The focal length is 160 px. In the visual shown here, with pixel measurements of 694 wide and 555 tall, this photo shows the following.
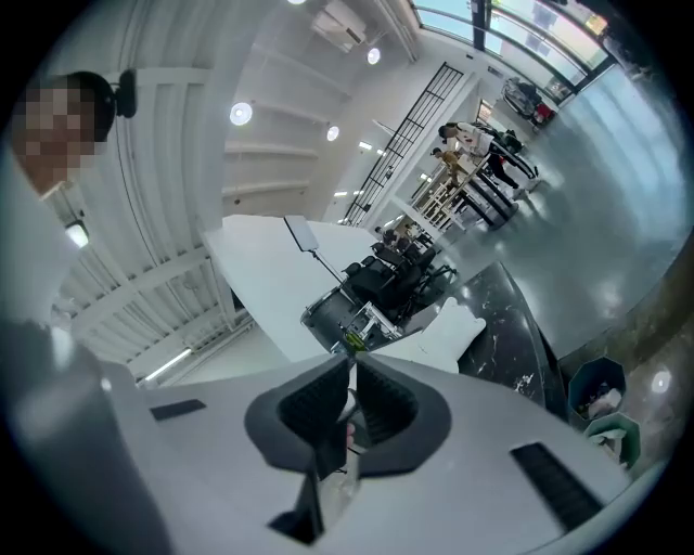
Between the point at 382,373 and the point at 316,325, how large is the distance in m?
1.835

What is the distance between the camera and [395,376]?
0.068 metres

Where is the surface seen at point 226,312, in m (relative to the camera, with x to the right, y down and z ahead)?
(-2.751, 0.891, 3.138)

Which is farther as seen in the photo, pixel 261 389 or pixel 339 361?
pixel 339 361

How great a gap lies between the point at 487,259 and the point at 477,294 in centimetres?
179.5

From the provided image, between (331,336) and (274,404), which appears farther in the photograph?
(331,336)

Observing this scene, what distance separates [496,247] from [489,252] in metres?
0.100

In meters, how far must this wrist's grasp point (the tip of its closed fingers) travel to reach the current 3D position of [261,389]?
0.059

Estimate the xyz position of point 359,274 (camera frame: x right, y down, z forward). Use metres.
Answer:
(0.154, 0.021, 2.250)

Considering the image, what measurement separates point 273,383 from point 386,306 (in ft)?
6.850

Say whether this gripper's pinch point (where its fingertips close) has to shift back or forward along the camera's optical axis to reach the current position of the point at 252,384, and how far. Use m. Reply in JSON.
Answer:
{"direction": "back", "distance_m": 0.049}

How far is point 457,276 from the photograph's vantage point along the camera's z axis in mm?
1987

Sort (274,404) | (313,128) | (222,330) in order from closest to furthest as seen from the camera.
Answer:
(274,404), (222,330), (313,128)

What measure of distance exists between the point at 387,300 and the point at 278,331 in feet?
4.319

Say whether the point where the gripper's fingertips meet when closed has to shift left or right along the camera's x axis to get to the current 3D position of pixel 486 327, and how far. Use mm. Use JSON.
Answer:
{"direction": "right", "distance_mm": 288}

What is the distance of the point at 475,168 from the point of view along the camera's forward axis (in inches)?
64.63

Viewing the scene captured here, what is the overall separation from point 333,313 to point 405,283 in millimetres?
957

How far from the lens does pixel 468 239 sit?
2.563 m

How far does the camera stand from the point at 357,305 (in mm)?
1926

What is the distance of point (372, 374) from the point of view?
7.9 centimetres

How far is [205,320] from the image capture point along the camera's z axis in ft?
9.394

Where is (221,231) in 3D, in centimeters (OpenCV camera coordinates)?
(-155.2, -51.4, 168.6)

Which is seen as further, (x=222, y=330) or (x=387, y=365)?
(x=222, y=330)

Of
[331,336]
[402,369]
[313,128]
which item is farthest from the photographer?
[313,128]

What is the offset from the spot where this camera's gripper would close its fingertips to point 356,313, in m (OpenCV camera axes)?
(0.099, 0.422, 1.770)

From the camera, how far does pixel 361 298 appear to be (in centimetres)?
208.2

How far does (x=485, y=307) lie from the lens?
1.030 ft
